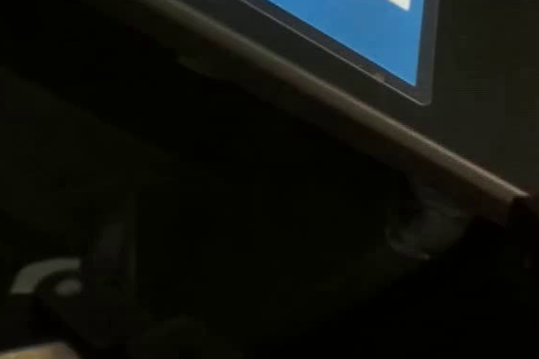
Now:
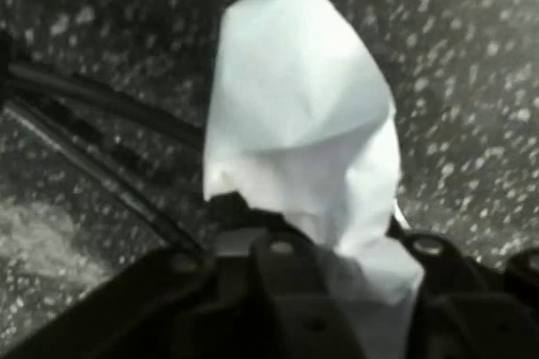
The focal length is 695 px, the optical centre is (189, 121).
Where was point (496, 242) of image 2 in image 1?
out of view
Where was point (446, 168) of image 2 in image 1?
out of view
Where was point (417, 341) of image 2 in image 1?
on the gripper
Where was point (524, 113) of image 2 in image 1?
out of view
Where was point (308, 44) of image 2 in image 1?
out of view
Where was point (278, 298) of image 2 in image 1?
on the gripper
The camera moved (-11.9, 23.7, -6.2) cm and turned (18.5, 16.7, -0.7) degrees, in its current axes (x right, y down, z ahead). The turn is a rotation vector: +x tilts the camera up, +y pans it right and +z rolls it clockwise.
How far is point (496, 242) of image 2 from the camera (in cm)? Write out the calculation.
Same point in image 1: out of view, so can't triangulate
Depth by eye ~ 18.8 cm
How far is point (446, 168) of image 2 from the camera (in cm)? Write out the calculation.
Same point in image 1: out of view, so can't triangulate
Depth by eye ~ 17.8 cm
